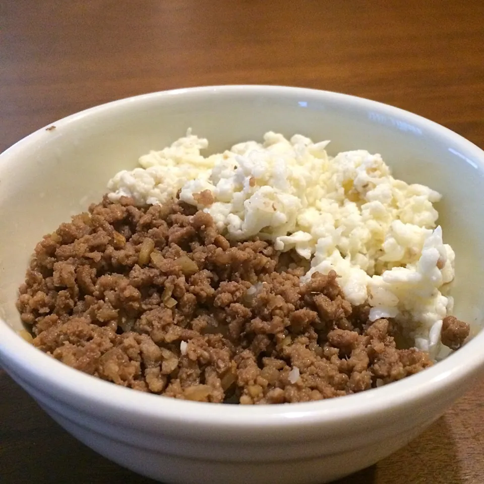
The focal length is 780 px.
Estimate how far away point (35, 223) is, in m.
0.214
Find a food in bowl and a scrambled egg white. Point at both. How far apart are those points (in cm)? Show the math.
Food in bowl: pixel (247, 277), depth ~ 20.2 cm
Scrambled egg white: pixel (317, 217), depth ~ 21.8 cm
Offset in the image plane ~ 2.6 cm
Depth offset = 21.8 - 20.2 = 1.6 cm
Total distance = sqrt(offset in the image plane**2 + depth offset**2) = sqrt(2.6**2 + 1.6**2) = 3.1 cm
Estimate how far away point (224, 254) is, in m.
0.202
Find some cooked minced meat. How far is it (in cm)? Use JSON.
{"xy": [199, 311], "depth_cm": 20.0}
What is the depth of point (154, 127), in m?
0.247
